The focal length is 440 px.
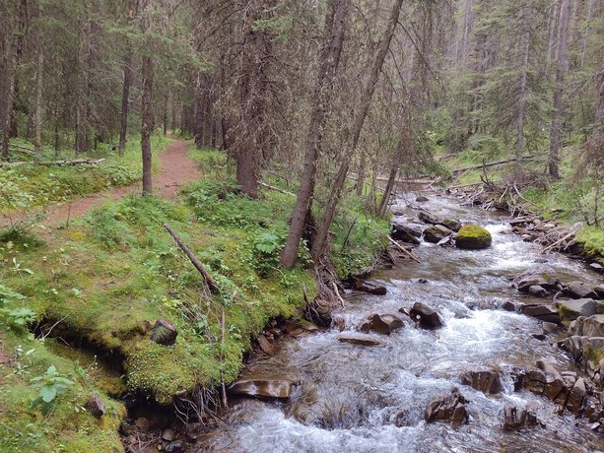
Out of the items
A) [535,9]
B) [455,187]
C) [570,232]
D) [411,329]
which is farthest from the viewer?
[455,187]

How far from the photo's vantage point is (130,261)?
8022 mm

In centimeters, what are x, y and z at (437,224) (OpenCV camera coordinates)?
(595, -11, 1951)

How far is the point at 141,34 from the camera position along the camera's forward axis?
9.51 meters

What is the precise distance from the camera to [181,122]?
50.8m

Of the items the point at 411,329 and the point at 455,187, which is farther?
the point at 455,187

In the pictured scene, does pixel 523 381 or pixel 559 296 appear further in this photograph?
pixel 559 296

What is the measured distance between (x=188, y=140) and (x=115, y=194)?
1100 inches

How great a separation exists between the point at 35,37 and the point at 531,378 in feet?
53.7

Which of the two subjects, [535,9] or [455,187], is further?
[455,187]

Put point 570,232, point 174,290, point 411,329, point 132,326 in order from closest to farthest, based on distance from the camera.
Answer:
point 132,326
point 174,290
point 411,329
point 570,232

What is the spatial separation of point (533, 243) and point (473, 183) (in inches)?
429

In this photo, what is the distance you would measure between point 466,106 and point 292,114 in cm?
2566

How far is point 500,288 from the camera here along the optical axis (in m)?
12.8

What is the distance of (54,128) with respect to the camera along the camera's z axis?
16.7m

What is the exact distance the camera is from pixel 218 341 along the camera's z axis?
7.35 m

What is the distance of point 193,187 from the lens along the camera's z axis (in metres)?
13.2

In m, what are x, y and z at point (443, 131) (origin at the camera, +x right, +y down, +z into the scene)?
(11.41, -7.67, 35.74)

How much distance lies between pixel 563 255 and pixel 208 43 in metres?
13.8

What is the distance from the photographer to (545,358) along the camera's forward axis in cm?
879

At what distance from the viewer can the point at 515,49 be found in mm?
27422

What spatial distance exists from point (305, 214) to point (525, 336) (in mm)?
5598

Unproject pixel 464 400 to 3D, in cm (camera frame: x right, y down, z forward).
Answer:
(260, 279, 719)
